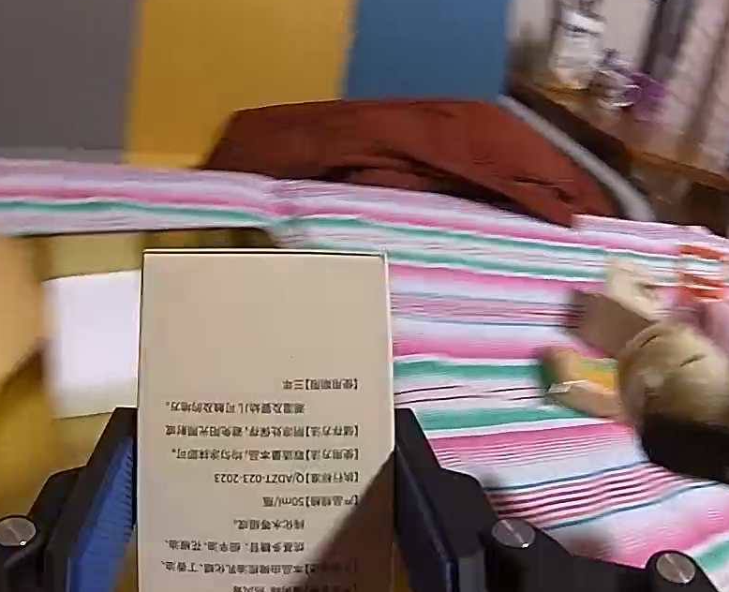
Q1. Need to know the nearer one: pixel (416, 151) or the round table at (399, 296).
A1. not found

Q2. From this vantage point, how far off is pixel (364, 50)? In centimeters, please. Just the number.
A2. 100.8

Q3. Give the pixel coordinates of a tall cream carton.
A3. (265, 457)

